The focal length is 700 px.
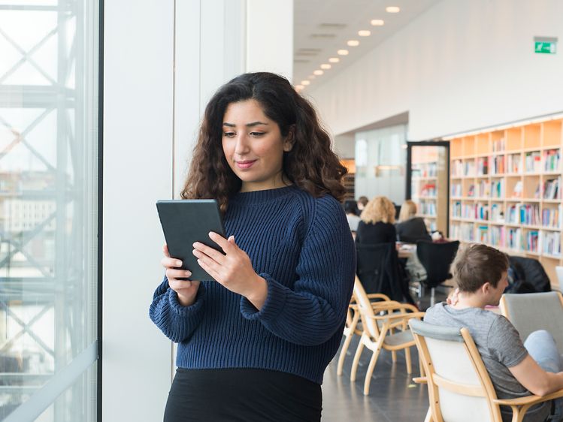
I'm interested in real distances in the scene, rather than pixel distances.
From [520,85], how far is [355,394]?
5.79 m

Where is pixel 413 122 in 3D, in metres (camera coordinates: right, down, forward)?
(2.64, -1.77, 13.96)

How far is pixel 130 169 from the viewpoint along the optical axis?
1.97 m

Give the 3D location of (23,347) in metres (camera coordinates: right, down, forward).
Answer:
(-0.44, 0.23, 1.19)

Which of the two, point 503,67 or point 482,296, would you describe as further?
point 503,67

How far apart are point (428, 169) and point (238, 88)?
11826mm

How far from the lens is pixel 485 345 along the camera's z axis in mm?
3169

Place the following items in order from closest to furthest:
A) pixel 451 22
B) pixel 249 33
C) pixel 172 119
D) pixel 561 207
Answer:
pixel 172 119, pixel 249 33, pixel 561 207, pixel 451 22

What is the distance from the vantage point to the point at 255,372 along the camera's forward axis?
155 cm

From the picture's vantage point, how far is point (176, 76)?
2424 mm

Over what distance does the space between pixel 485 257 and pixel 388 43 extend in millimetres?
12787

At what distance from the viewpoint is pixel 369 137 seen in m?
19.5

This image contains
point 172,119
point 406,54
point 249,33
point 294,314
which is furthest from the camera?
point 406,54

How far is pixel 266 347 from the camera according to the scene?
156cm

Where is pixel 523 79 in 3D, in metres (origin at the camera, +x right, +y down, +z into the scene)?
(3.24, -1.77, 9.32)

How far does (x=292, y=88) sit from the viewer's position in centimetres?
173

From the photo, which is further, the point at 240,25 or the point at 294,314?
the point at 240,25

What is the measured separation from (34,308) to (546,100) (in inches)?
335

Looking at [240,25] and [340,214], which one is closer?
[340,214]

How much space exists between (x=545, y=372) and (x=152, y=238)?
80.2 inches

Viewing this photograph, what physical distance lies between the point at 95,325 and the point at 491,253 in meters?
2.19

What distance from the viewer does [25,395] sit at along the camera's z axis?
1.22 m

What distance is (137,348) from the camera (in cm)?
205
